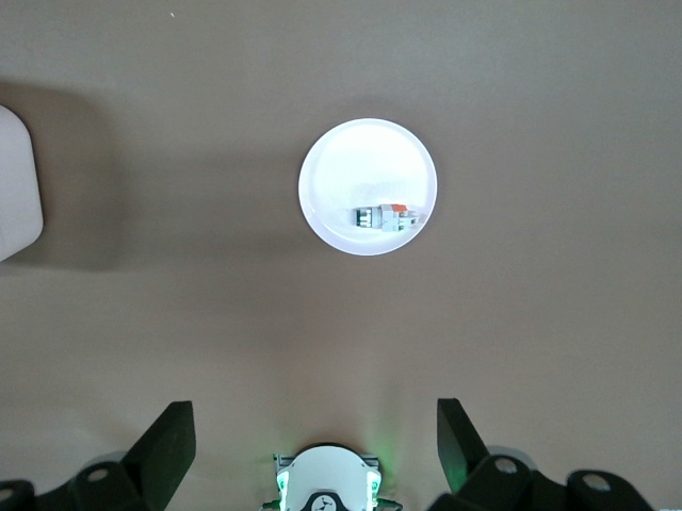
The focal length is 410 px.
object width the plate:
0.185 metres
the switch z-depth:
0.543 metres
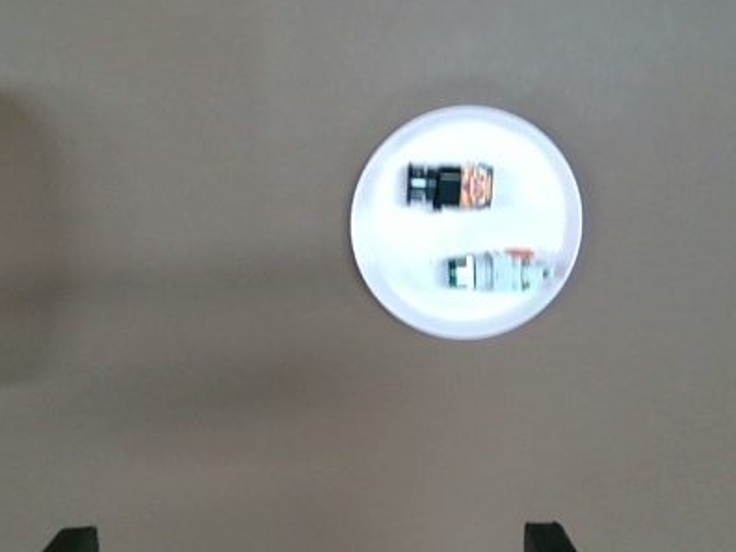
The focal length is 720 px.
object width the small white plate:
0.186 metres
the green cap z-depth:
0.562 metres
